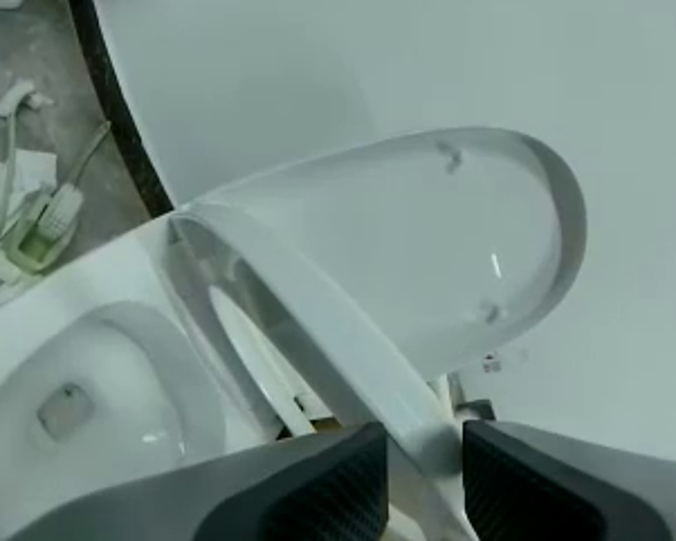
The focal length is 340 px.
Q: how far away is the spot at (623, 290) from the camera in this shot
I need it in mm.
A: 670
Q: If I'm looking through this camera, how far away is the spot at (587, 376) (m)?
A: 0.809
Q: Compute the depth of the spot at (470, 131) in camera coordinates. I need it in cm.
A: 40.0
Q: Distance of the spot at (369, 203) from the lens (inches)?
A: 18.7
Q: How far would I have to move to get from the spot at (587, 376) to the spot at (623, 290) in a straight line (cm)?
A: 30.5
